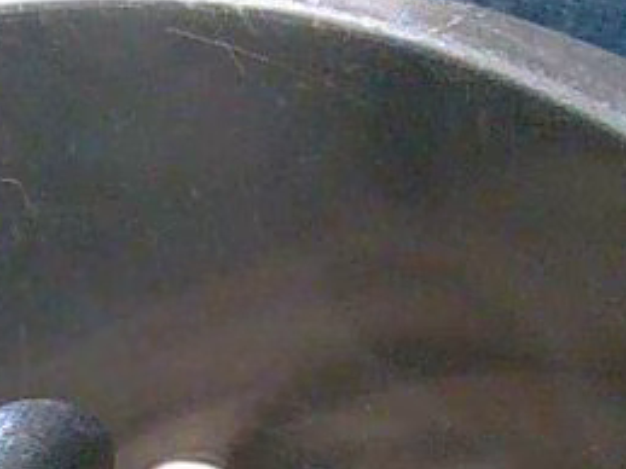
Along the camera's viewing axis, the point at 153,383 is 22 cm out.
Of the point at 138,390 and the point at 296,35, nearest the camera position is the point at 296,35.
The estimated distance from the point at 296,35 to the point at 508,119 is 3 cm.
Going straight from the point at 153,383 to the point at 525,114 covers 13 cm.
